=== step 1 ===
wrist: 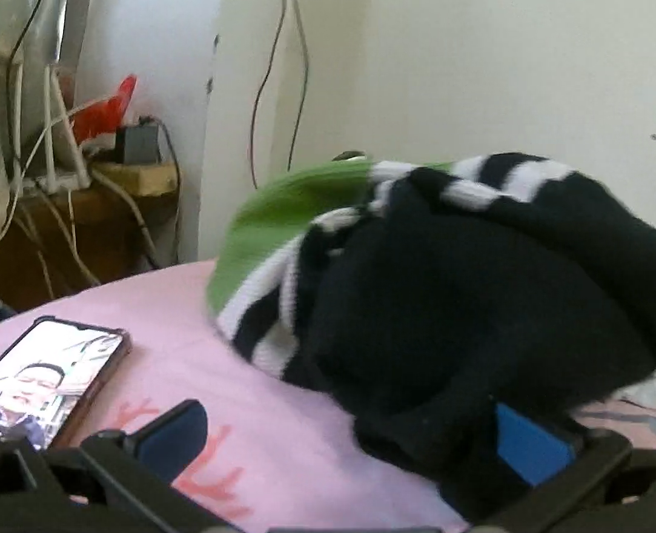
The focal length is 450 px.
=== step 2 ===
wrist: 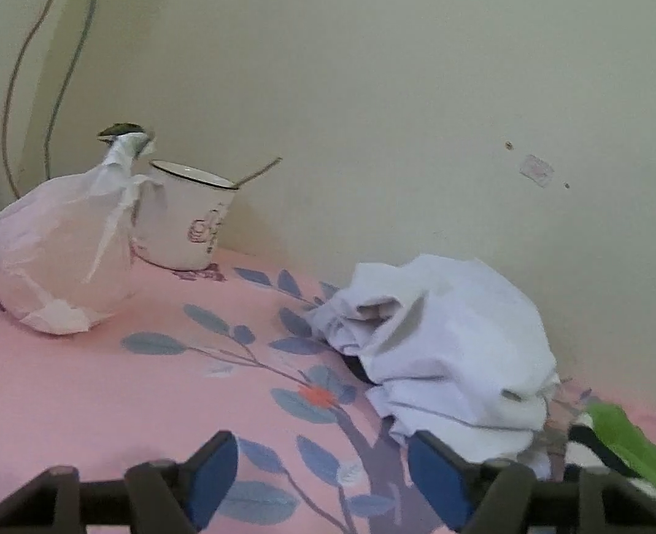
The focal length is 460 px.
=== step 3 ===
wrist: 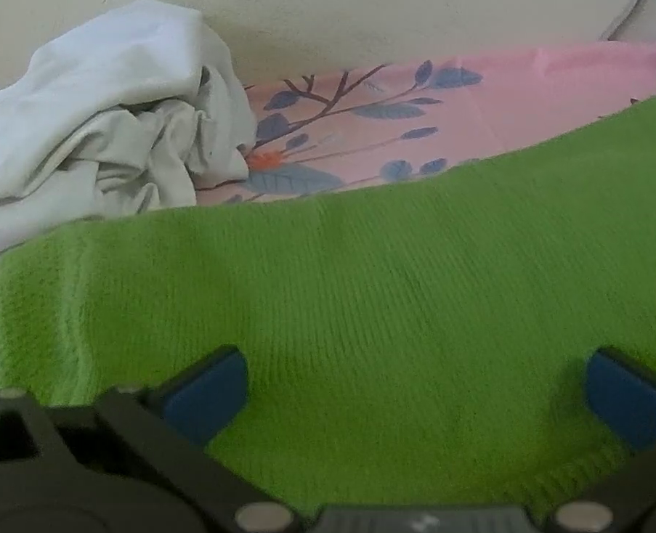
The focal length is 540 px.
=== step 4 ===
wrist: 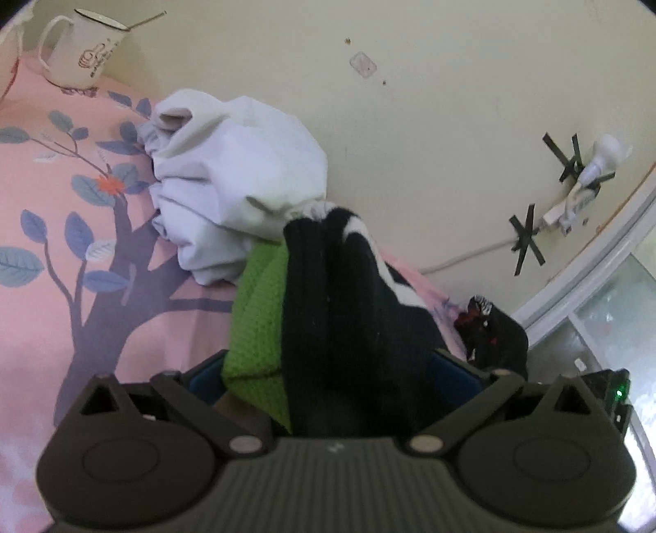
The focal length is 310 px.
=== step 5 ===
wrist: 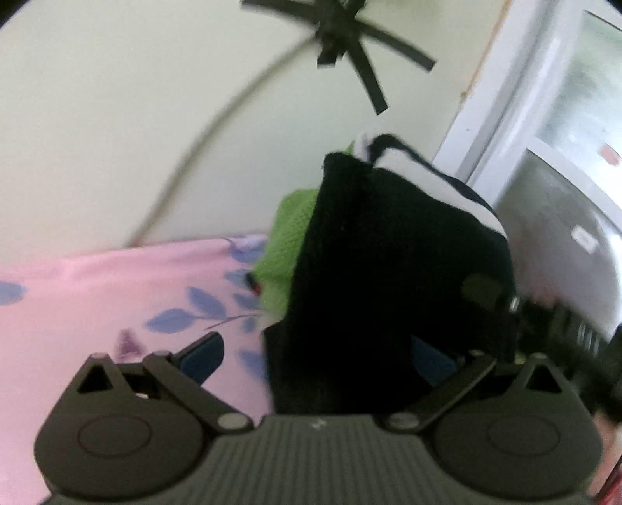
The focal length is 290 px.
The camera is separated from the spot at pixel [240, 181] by 26 cm.
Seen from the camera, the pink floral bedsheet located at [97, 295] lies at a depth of 18 cm.
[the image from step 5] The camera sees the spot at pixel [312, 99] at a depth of 24 cm.
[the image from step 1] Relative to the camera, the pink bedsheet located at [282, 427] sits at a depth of 22 cm.
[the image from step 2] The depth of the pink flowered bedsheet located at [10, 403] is 18 cm.
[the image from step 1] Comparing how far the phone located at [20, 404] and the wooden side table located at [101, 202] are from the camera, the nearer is the phone.
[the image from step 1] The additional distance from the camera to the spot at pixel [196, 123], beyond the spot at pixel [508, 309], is 42 cm.
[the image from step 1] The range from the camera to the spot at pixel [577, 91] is 46 cm.
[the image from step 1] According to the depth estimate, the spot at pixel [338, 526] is 16 cm from the camera.
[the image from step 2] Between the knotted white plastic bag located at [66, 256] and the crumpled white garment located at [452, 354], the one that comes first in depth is the knotted white plastic bag.
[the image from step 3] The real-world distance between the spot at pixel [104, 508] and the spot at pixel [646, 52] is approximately 49 cm.
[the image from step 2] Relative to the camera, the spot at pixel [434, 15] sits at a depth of 42 cm.
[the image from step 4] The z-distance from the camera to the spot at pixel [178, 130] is 19 cm.
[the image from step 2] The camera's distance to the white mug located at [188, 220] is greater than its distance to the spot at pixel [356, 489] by 20 cm.
